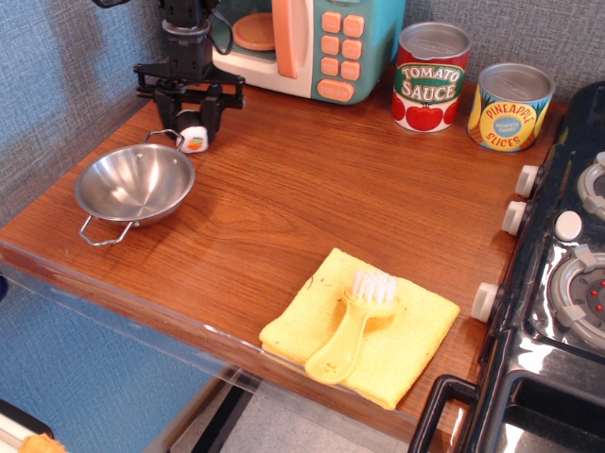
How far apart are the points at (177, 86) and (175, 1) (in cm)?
9.1
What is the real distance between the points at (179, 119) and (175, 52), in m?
0.08
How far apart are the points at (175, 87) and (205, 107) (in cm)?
3.8
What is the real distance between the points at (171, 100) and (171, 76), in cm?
2.4
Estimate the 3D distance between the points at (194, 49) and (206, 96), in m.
0.05
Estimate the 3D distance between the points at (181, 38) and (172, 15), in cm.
1.9
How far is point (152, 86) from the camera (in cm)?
53.3
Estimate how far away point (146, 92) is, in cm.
53.3
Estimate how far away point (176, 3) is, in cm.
46.9
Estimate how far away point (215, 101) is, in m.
0.52
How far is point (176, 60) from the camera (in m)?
0.50
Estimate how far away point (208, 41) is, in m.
0.52
